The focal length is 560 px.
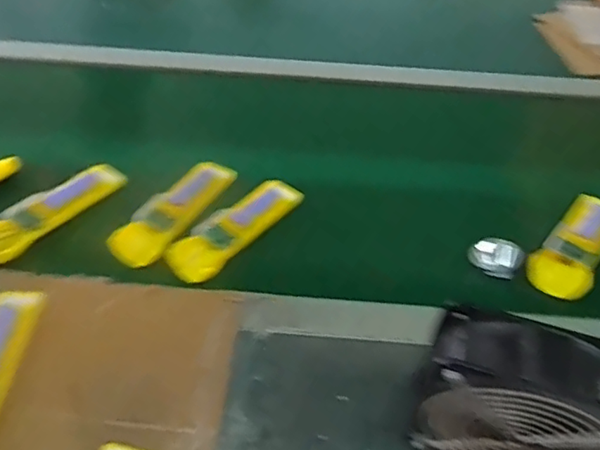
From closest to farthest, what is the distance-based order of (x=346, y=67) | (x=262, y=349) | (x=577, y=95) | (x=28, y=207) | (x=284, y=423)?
(x=284, y=423), (x=262, y=349), (x=28, y=207), (x=577, y=95), (x=346, y=67)

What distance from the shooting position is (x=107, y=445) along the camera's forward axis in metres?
0.441

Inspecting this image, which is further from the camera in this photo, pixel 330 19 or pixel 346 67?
pixel 330 19

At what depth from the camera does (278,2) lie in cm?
103.9

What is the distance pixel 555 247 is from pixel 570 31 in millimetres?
451

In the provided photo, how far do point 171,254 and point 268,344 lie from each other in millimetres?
135

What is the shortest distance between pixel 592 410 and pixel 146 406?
33.2 cm

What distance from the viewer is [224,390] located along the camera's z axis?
1.605 ft

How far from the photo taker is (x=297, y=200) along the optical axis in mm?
637

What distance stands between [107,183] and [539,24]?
704 mm

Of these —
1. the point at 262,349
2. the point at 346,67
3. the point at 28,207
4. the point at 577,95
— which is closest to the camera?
the point at 262,349

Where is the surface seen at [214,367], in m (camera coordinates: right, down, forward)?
(-0.075, 0.124, 0.502)

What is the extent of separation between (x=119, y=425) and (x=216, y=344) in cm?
10.3

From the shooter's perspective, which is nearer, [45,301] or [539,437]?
[539,437]

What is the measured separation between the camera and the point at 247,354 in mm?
518

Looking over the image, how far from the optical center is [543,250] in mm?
577

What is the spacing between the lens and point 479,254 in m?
0.580

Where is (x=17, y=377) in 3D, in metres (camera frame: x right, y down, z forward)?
(-0.228, 0.122, 0.464)

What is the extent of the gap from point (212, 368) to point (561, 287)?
341 millimetres

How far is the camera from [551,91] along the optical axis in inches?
29.09

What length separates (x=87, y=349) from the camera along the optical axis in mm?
494

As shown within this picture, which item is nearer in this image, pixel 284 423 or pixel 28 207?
pixel 284 423

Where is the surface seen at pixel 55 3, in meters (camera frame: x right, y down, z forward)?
(-0.472, -0.430, 1.057)
